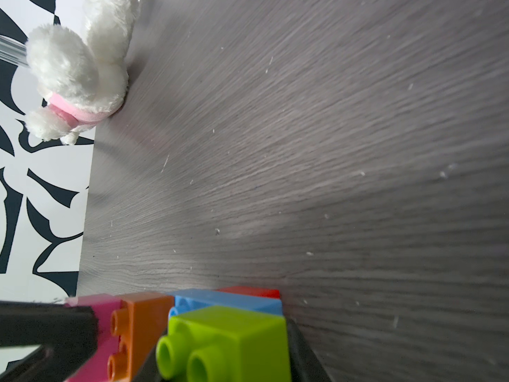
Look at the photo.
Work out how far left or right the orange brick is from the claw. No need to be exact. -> Just about 41mm left.
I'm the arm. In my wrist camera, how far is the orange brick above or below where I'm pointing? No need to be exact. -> 3mm up.
